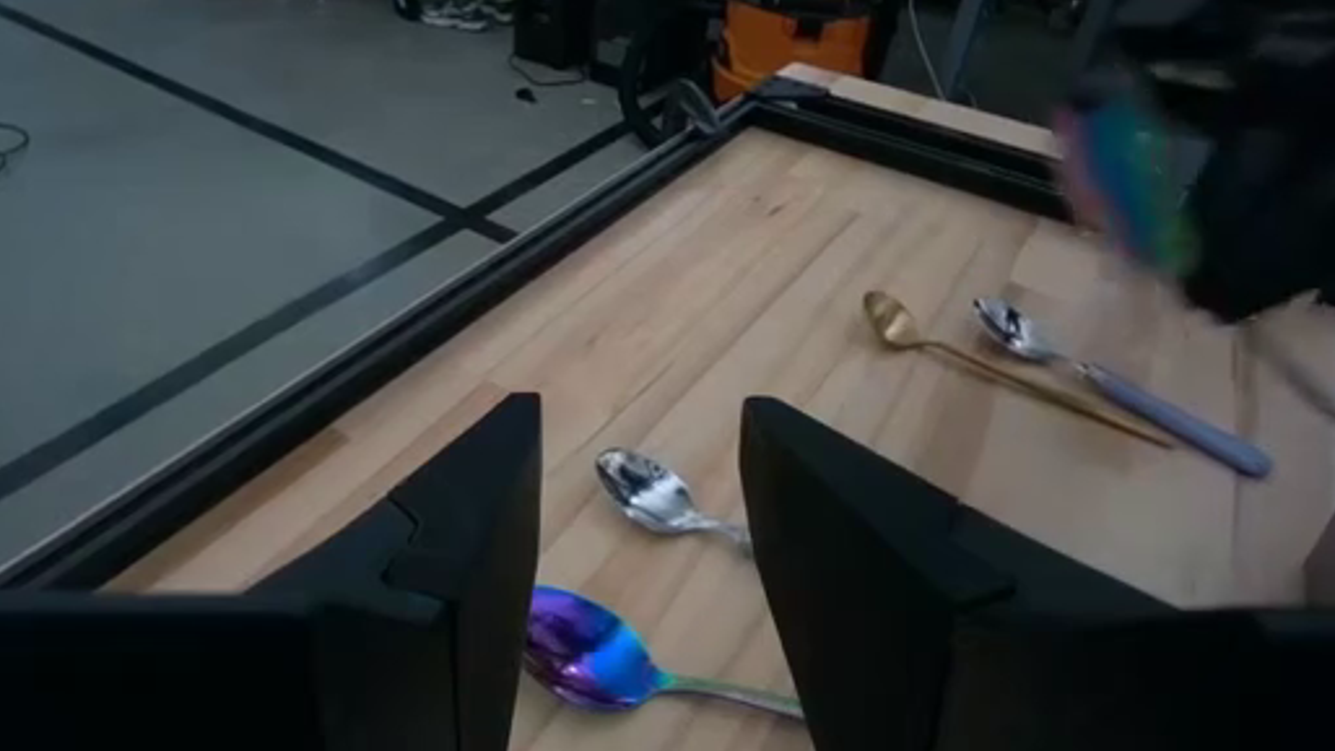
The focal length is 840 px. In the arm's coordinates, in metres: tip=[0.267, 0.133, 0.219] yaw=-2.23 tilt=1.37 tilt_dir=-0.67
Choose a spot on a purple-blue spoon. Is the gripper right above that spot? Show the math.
Purple-blue spoon: at (588, 650)
Where the gripper would land: below the picture
Gap right in the picture: about 0.006 m
Gap up in the picture: about 0.112 m
Picture right, in the arm's axes = (cos(yaw), sin(yaw)) = (cos(-2.23), sin(-2.23)) = (-0.612, -0.790)
Picture up, in the arm's axes = (-sin(yaw), cos(yaw)) = (0.790, -0.612)
Move = gap right * picture right + gap up * picture up = 0.006 * (-0.612, -0.790) + 0.112 * (0.790, -0.612) = (0.085, -0.073) m
Goal = tip + move = (0.267, 0.133) + (0.085, -0.073) = (0.352, 0.060) m
Distance to move = sqrt(0.085^2 + (-0.073)^2) = 0.112 m
Lined up (within 0.02 m)? 0.112 >= 0.02, so no
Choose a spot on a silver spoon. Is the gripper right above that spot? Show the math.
Silver spoon: at (650, 495)
Where the gripper would land: below the picture
Gap right in the picture: about 0.035 m
Gap up in the picture: about 0.194 m
Picture right, in the arm's axes = (cos(yaw), sin(yaw)) = (cos(-2.23), sin(-2.23)) = (-0.612, -0.790)
Picture up, in the arm's axes = (-sin(yaw), cos(yaw)) = (0.790, -0.612)
Move = gap right * picture right + gap up * picture up = 0.035 * (-0.612, -0.790) + 0.194 * (0.790, -0.612) = (0.132, -0.146) m
Goal = tip + move = (0.267, 0.133) + (0.132, -0.146) = (0.399, -0.013) m
Distance to move = sqrt(0.132^2 + (-0.146)^2) = 0.197 m
Lined up (within 0.02 m)? 0.197 >= 0.02, so no
